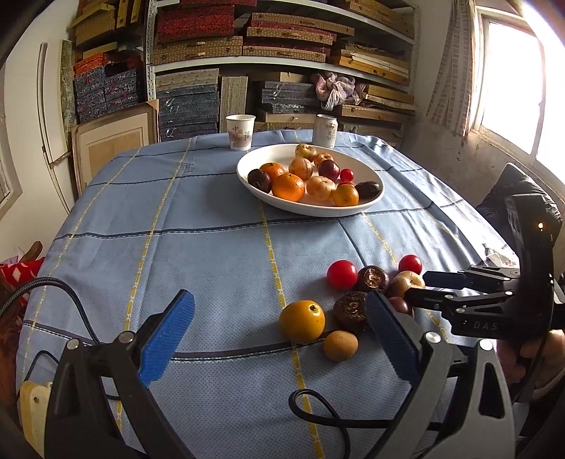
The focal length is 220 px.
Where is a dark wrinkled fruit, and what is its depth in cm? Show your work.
Position in the image: (257, 179)
Edge pixels: (248, 173), (271, 185)
Size in pixels = √((271 − 248)² + (185 − 173)²) = 26 px
True size ≈ 3.7 cm
Distance = focal length × true size / size in pixels = 220 × 3.7 / 26 = 31.3 cm
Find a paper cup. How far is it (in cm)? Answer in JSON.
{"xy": [240, 125], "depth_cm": 45.9}
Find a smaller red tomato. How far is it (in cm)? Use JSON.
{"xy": [346, 176], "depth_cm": 37.8}
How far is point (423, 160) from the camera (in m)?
1.414
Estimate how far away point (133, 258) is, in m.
0.223
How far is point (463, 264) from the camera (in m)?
0.246
